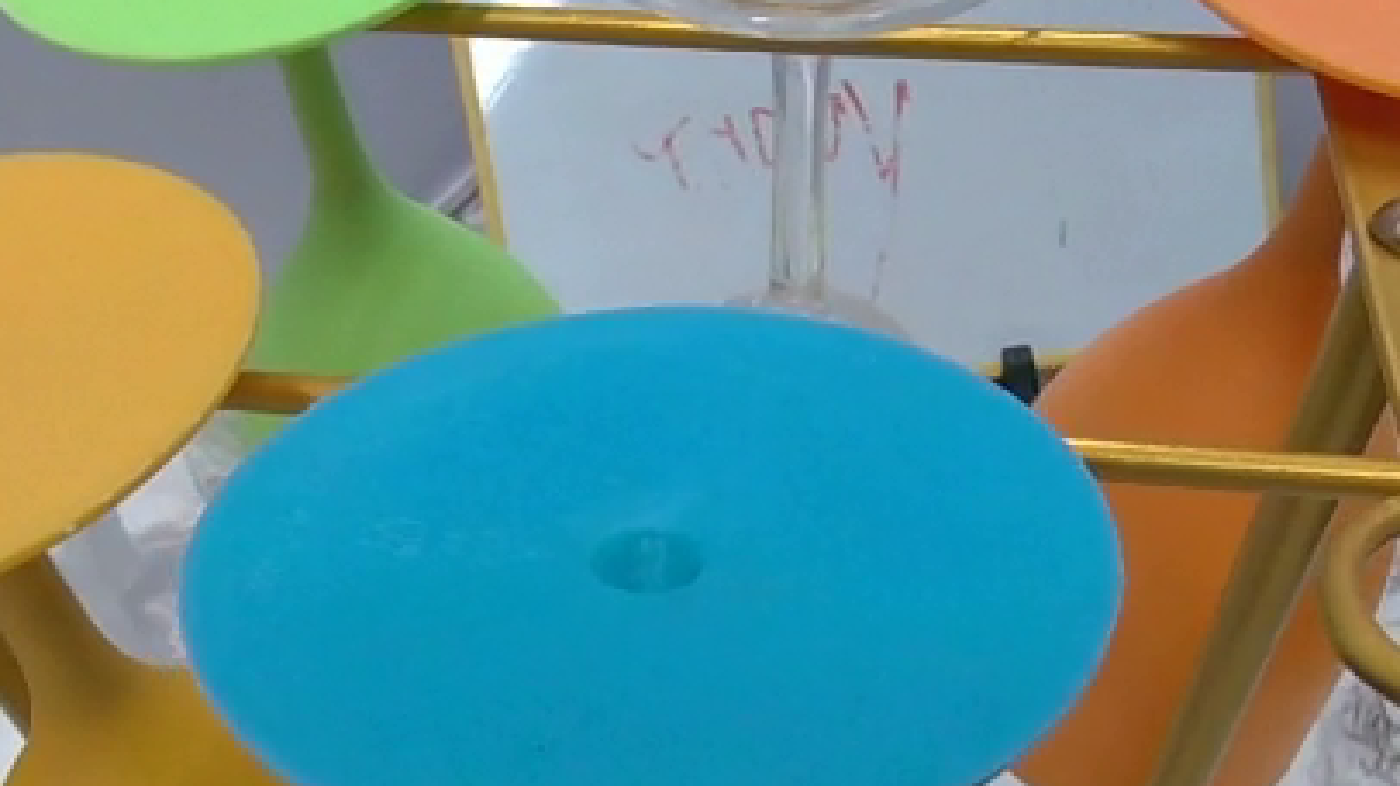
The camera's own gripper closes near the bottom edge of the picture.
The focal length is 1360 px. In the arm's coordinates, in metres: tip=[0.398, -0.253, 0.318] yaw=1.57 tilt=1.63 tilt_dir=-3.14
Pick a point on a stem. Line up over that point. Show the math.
Stem: pixel (805, 74)
Going straight down, the gripper lands at: (674, 763)
Offset right in the image ~ 0.018 m
Offset up in the image ~ 0.103 m
Image right, in the arm's axes = (cos(yaw), sin(yaw)) = (cos(1.57), sin(1.57)) = (0.001, 1.000)
Image up, in the arm's axes = (-sin(yaw), cos(yaw)) = (-1.000, 0.001)
Move = offset right * image right + offset up * image up = 0.018 * (0.001, 1.000) + 0.103 * (-1.000, 0.001) = (-0.103, 0.018) m
Target = tip + move = (0.398, -0.253) + (-0.103, 0.018) = (0.295, -0.235) m
Length of the move = sqrt((-0.103)**2 + 0.018**2) = 0.105 m
Lined up before moving (within 0.02 m)? 0.105 >= 0.02, so no
